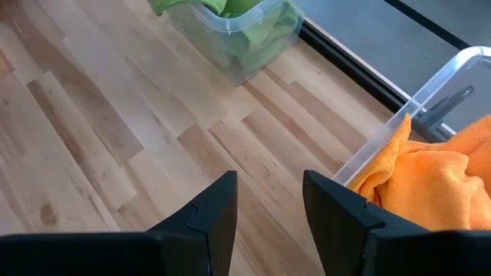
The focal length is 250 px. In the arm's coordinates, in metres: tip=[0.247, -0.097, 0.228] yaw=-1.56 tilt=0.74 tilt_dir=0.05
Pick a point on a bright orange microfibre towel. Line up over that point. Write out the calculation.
Bright orange microfibre towel: pixel (425, 180)
Spot straight below the gripper: (265, 220)
Error right in the image ≈ 0.132 m
Error up in the image ≈ 0.022 m
Image right, in the arm's axes = (cos(yaw), sin(yaw)) = (cos(-1.56), sin(-1.56)) = (0.011, -1.000)
Image up, in the arm's axes = (-sin(yaw), cos(yaw)) = (1.000, 0.011)
Move = error right * image right + error up * image up = 0.132 * (0.011, -1.000) + 0.022 * (1.000, 0.011) = (0.023, -0.132) m
Target = tip + move = (0.247, -0.097) + (0.023, -0.132) = (0.270, -0.229) m
Length of the move = sqrt(0.023^2 + (-0.132)^2) = 0.134 m
Lined up before moving (within 0.02 m)? 0.134 >= 0.02, so no
